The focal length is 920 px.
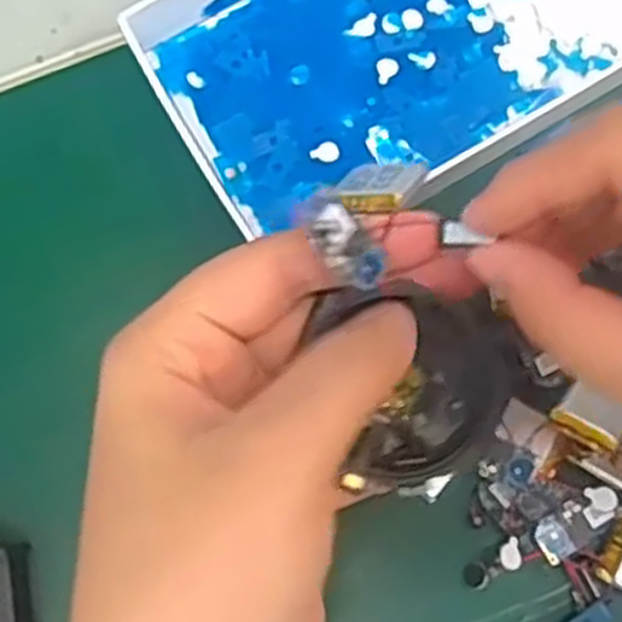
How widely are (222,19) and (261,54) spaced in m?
0.021

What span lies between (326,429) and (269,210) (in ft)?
0.386

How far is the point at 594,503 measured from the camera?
0.880 feet

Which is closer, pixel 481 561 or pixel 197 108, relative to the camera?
pixel 481 561

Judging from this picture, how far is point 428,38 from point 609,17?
0.062 m

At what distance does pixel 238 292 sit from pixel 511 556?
11.7cm

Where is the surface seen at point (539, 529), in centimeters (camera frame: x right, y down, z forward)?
(6.7, 6.4, 27.0)

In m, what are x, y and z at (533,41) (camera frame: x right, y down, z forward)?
(0.075, -0.091, 0.302)

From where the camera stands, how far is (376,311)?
215 millimetres

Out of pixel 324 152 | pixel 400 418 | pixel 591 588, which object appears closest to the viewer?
pixel 400 418

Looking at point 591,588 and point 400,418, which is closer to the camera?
point 400,418

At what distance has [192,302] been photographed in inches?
8.48

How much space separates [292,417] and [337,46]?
0.157 metres

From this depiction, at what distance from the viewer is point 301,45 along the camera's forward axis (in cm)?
30.7

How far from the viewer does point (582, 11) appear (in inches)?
11.80

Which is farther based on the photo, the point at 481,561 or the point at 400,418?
the point at 481,561

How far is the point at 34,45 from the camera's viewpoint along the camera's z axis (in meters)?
0.317

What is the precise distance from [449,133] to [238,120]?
71mm

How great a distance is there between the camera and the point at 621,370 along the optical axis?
19.6cm

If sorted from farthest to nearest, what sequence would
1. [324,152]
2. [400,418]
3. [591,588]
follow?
1. [324,152]
2. [591,588]
3. [400,418]

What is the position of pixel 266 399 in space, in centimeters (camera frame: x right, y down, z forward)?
(-0.9, 1.8, 19.8)

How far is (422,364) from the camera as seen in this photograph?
0.746 feet

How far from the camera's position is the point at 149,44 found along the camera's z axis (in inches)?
12.15
